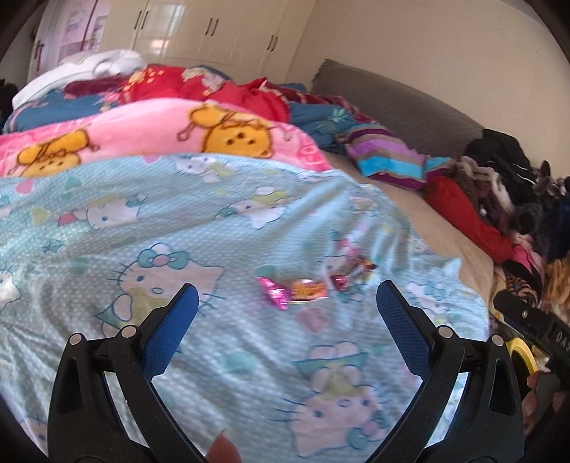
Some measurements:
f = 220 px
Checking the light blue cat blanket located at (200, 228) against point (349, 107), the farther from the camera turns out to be point (349, 107).
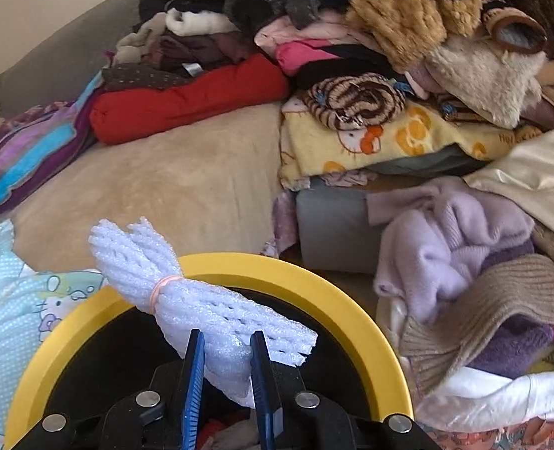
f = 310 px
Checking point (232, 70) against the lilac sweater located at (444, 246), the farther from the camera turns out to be point (232, 70).
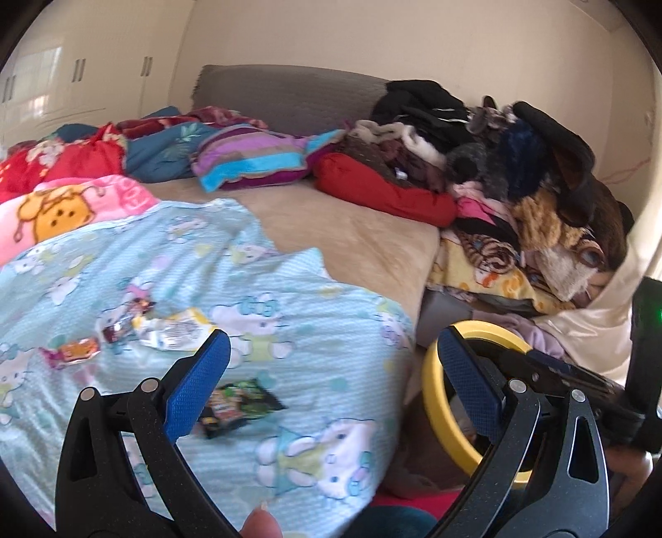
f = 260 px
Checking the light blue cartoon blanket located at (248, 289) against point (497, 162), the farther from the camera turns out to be point (497, 162).
